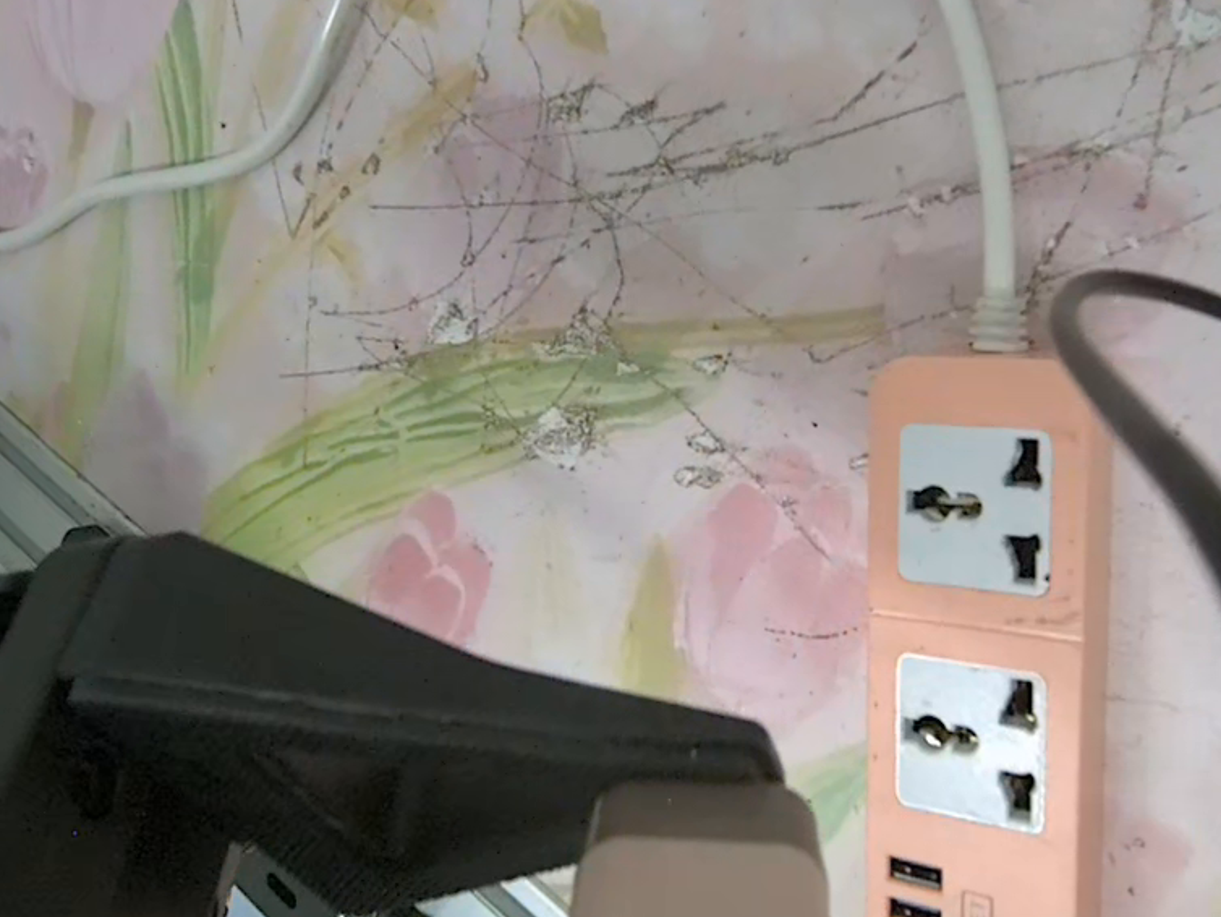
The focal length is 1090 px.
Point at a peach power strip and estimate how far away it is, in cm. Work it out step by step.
Location: (988, 493)
Opposite edges: (868, 720), (1101, 723)
Size in the image = √((1101 − 868)² + (723 − 720)²) = 233 px
True size ≈ 5.2 cm
Distance from the camera = focal length × true size ÷ size in the image = 1090 × 5.2 ÷ 233 = 24.3 cm
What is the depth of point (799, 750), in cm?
30.1
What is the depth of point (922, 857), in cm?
25.4
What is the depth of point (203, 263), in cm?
39.9
